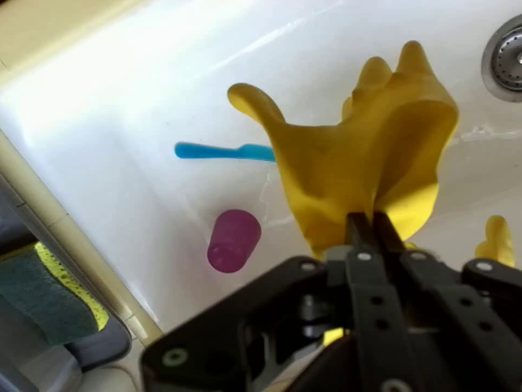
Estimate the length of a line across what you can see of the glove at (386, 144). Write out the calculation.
Physical size: about 8.0 cm
Edge pixels: (279, 171), (455, 128)
Apparent size = sqrt((455 - 279)^2 + (171 - 128)^2) = 181 px
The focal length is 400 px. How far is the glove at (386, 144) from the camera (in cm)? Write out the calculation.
Distance from the camera = focal length * physical size / apparent size = 400 * 8.0 / 181 = 17.7 cm
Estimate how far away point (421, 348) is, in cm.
9.0
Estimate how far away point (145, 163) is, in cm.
60.2
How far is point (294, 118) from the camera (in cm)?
57.5
